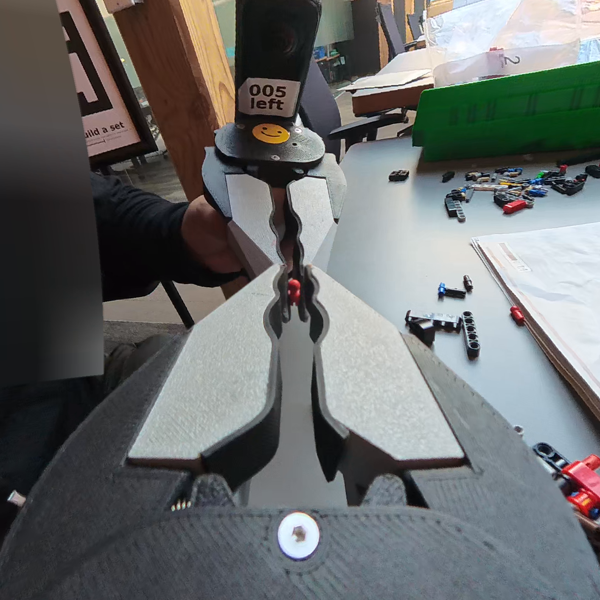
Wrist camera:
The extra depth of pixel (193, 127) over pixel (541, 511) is 33 inches.
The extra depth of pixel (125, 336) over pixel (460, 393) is 57 inches.
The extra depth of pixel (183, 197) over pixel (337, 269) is 105 inches.
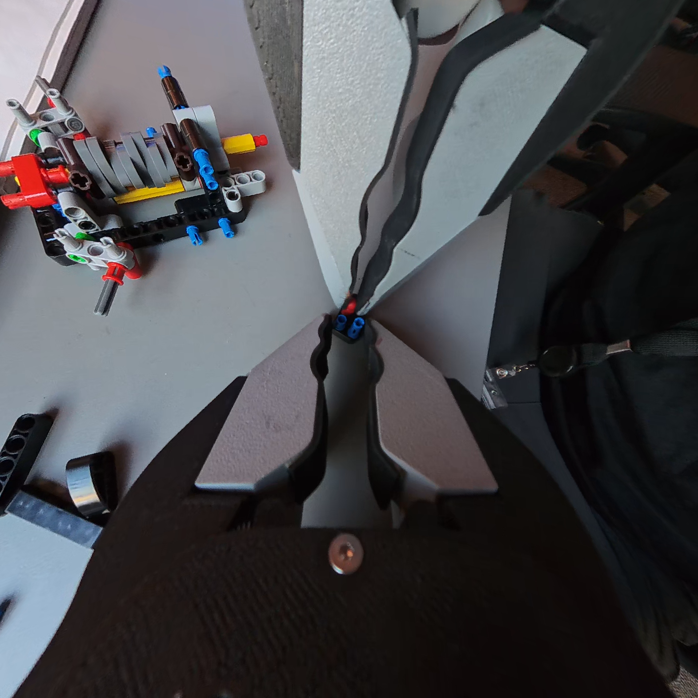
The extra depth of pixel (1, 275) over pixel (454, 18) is 2 inches.
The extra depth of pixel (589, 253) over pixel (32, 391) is 8 inches.
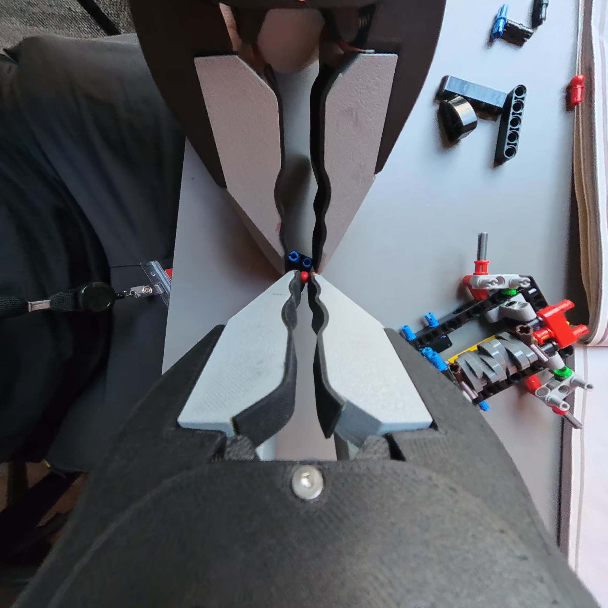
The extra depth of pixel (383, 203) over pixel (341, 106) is 3 inches.
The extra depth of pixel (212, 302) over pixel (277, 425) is 4 inches.
